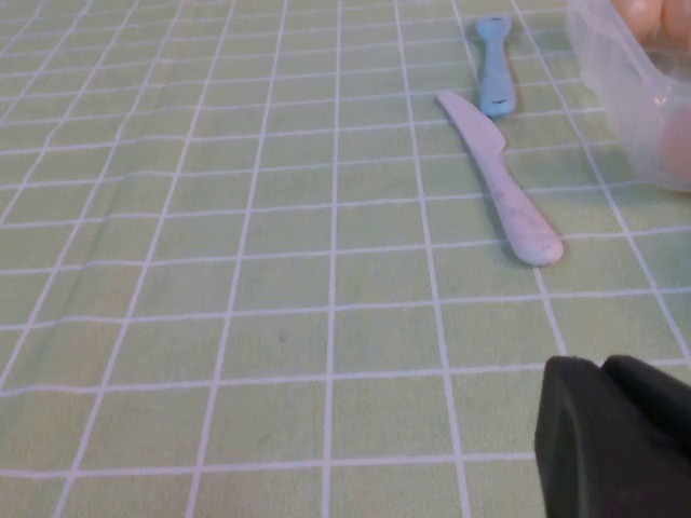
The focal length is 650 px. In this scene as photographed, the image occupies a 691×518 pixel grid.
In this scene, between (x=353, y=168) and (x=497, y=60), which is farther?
(x=497, y=60)

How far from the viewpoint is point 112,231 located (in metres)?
0.355

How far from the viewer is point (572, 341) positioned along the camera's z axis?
0.269 meters

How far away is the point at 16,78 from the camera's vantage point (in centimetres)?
51.4

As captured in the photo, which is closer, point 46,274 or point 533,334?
point 533,334

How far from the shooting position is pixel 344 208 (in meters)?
0.350

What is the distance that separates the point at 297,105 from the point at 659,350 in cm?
27.5

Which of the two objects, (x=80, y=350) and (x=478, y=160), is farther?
(x=478, y=160)

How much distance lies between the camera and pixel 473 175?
1.182ft

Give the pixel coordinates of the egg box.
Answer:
(637, 97)

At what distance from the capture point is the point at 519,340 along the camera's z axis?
27.2 centimetres

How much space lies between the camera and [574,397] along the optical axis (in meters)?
0.096

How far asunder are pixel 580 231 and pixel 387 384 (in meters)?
0.129

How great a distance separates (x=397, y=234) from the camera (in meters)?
0.330

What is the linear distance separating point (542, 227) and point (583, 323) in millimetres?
56

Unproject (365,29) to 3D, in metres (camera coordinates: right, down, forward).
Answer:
(0.014, -0.186, 0.518)

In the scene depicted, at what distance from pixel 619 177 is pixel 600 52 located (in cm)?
7.8

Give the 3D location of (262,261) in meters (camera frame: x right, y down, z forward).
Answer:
(-0.042, -0.002, 0.325)
